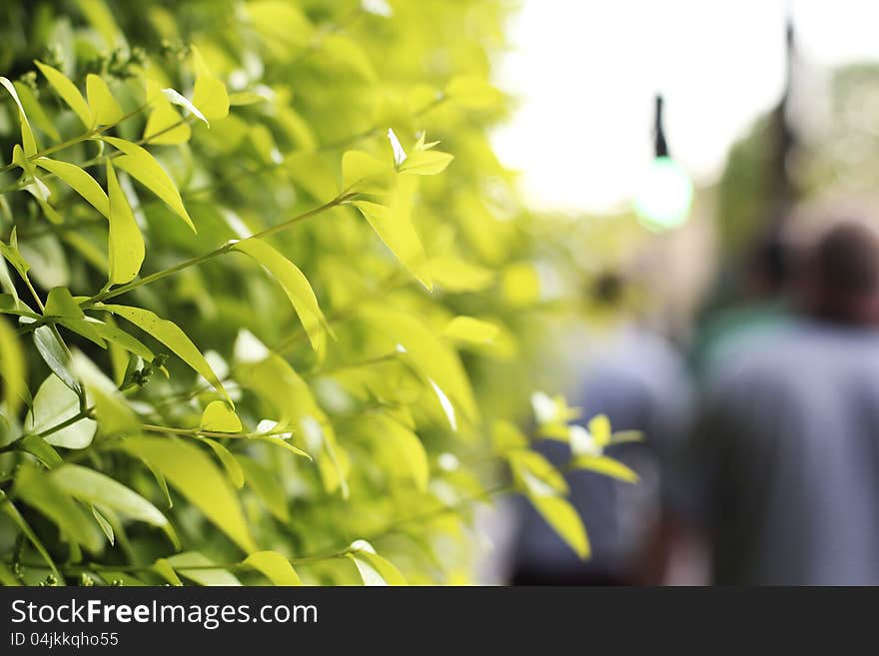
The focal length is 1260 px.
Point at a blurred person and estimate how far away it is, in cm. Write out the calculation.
Location: (604, 501)
Endpoints: (571, 582), (625, 283)
Size in pixels = sqrt((625 - 571)^2 + (582 - 283)^2) = 304 px
Physical size ≈ 85.0 cm
Depth = focal length * physical size / size in pixels = 1260 * 85.0 / 304 = 352.3 cm
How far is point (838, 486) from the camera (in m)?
2.710
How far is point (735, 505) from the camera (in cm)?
286.9
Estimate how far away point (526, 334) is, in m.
2.403
